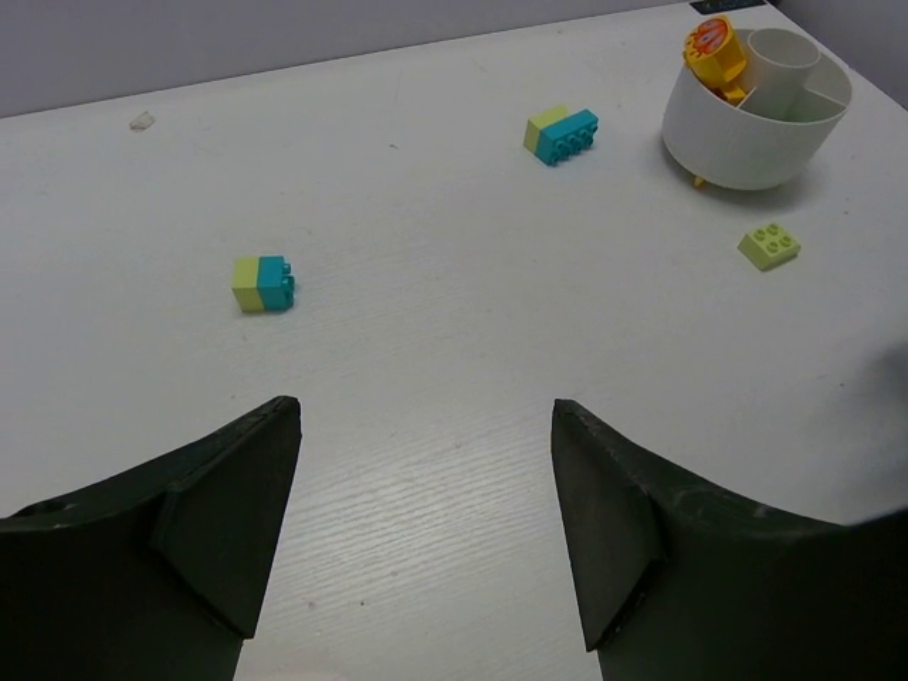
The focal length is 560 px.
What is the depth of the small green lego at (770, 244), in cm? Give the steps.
Real size ~ 4.3 cm
Edges: (752, 263), (785, 230)
Apparent size = sqrt((785 - 752)**2 + (263 - 230)**2) = 47 px
Distance from the camera = focal length * real size / apparent size = 560 * 4.3 / 47 = 51.2 cm
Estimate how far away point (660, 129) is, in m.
0.61
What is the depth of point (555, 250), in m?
0.51
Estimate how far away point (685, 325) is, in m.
0.47
